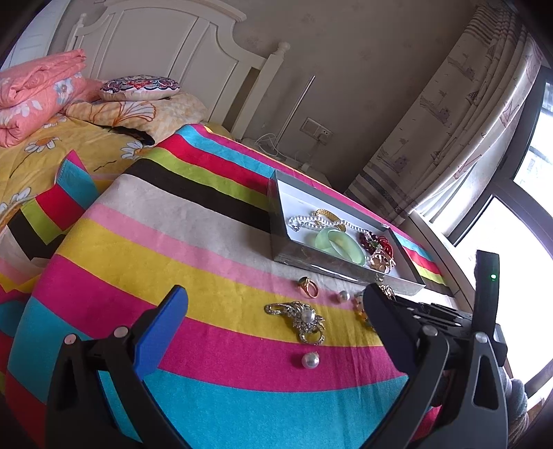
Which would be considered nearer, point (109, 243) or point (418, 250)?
point (109, 243)

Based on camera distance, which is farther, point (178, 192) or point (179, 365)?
point (178, 192)

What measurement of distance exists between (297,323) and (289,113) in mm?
1064

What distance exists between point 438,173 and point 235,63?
3.329 ft

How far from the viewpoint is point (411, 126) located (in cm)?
76.6

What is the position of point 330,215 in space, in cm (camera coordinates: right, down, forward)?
(9.4, -2.1, 35.7)

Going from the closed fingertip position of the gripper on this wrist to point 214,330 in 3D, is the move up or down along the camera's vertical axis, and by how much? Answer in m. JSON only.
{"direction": "down", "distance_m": 0.037}

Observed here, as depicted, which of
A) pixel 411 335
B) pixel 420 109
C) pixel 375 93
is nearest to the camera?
pixel 411 335

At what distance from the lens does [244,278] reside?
182 mm

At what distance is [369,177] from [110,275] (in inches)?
39.76

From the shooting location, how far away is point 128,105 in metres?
0.543

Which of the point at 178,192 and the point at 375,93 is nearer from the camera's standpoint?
the point at 178,192

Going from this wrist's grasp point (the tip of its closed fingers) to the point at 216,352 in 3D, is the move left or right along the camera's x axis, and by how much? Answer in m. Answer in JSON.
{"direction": "left", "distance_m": 0.039}

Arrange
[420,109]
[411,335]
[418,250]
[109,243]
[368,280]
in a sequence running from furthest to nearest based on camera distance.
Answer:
[420,109] → [418,250] → [368,280] → [109,243] → [411,335]

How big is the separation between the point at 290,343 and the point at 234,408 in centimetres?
7.1

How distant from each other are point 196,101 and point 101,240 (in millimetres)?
965

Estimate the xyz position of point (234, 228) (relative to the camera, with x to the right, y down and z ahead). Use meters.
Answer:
(-0.044, 0.002, 0.225)

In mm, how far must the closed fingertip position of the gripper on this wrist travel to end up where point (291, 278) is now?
83

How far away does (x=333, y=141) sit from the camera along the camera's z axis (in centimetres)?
109.2

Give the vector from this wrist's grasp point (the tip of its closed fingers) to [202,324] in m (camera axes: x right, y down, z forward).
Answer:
(-0.051, 0.033, 0.001)

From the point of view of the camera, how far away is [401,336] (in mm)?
67

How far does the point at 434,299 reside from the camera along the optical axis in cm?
35.7

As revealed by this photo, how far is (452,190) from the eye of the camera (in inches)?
27.75

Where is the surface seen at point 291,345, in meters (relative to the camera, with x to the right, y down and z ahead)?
(0.013, 0.094, 0.151)

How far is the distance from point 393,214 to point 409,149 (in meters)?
0.335

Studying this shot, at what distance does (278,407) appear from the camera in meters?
0.106

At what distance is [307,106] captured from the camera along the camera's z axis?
97.4cm
